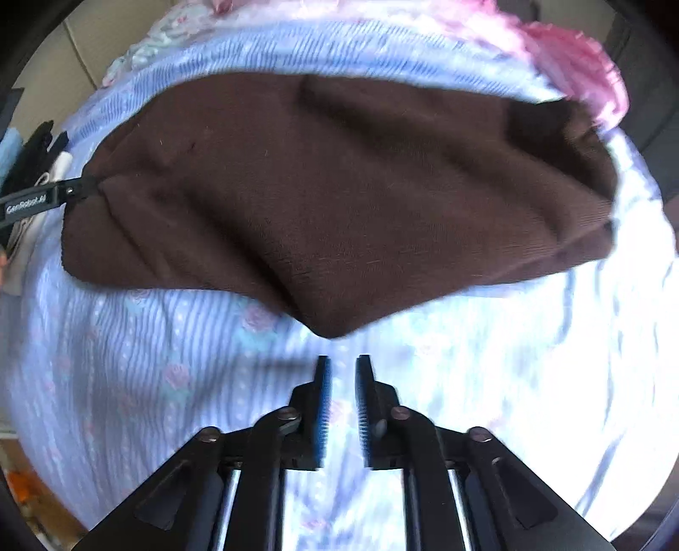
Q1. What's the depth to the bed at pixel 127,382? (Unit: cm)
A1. 13.1 cm

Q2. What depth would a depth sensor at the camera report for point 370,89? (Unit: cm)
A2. 15.3 cm

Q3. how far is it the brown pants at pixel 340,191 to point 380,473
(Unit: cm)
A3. 16.2 cm

